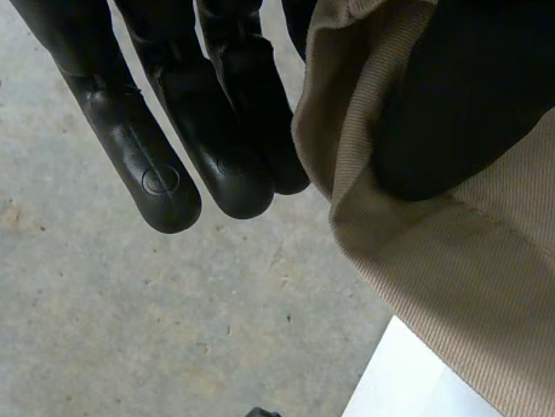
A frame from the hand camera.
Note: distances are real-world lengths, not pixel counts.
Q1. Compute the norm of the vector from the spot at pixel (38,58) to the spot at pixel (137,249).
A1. Somewhere around 23 cm.

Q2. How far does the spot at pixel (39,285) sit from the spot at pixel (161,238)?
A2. 14 cm or so.

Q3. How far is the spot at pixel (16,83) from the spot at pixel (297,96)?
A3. Around 30 cm, point to point.

